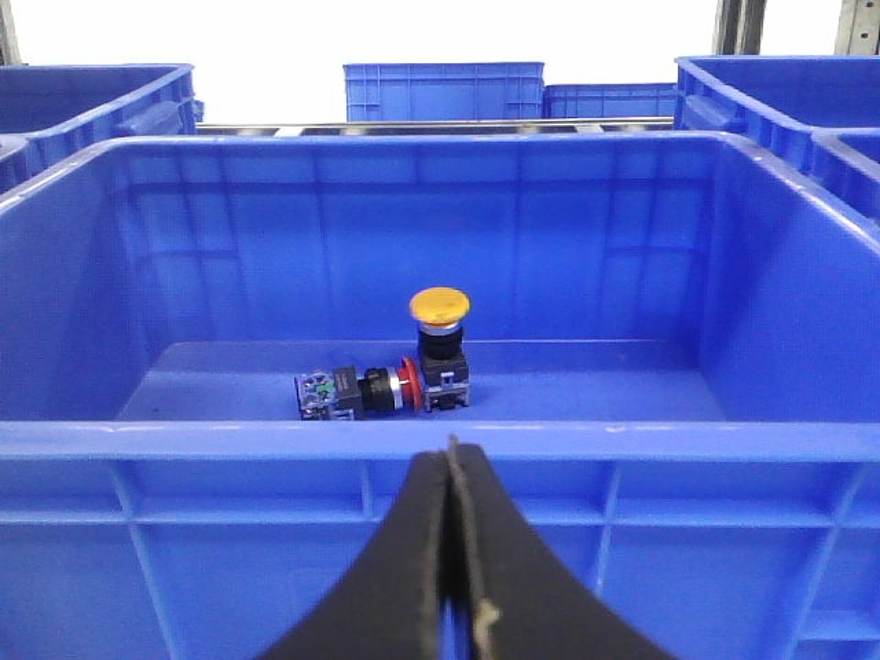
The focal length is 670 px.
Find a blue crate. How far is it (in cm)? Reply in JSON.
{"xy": [492, 90], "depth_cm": 136.0}
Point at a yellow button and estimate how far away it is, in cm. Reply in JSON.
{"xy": [442, 305], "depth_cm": 42.0}
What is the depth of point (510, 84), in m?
1.35
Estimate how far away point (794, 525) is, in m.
0.19
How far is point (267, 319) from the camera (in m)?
0.51
